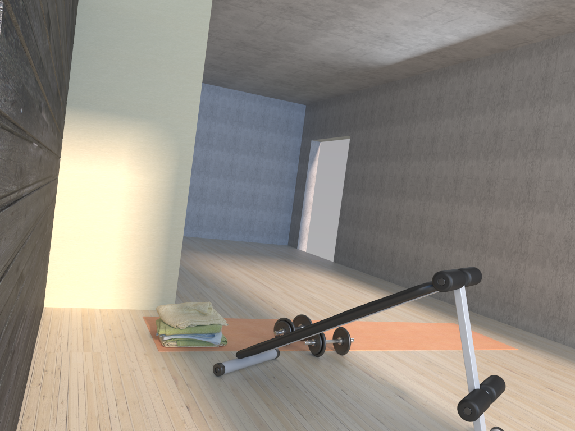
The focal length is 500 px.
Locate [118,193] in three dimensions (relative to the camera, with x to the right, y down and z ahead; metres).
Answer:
(-1.18, -0.16, 3.49)

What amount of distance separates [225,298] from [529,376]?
95.3 inches

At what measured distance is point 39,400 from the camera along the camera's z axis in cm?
203

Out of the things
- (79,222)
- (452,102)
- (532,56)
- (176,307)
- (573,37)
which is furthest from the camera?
(452,102)

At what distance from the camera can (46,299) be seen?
3.37m

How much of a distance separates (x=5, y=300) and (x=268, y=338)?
98.3 inches

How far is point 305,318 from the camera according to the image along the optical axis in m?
3.33

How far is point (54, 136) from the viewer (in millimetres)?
2139

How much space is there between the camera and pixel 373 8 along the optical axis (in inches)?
179

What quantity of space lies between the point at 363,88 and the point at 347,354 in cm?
543

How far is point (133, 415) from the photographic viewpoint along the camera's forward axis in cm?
201

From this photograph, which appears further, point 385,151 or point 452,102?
point 385,151

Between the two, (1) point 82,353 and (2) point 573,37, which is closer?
(1) point 82,353

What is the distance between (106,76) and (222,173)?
578 centimetres

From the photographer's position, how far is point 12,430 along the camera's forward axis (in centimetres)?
157

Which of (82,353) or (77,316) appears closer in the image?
(82,353)

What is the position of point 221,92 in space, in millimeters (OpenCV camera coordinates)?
(-1197, -2226, 9036)

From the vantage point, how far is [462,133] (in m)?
5.67

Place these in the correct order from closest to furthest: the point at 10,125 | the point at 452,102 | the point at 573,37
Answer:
the point at 10,125
the point at 573,37
the point at 452,102

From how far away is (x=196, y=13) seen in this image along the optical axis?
359 cm

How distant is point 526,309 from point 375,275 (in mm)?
2521

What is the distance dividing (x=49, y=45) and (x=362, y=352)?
2.65 m

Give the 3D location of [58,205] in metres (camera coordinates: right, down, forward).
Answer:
(-1.54, -0.07, 3.35)
